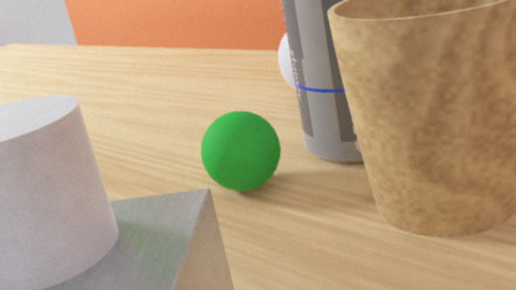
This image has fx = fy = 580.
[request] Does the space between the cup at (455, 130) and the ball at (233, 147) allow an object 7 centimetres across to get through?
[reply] nope
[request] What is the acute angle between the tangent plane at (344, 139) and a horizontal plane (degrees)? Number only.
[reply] 90
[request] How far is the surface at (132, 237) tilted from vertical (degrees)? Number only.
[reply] 90
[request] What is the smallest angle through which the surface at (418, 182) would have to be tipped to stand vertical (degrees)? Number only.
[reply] 7
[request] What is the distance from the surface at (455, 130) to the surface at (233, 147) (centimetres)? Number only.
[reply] 11
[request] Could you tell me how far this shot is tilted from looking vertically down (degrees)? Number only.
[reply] 69
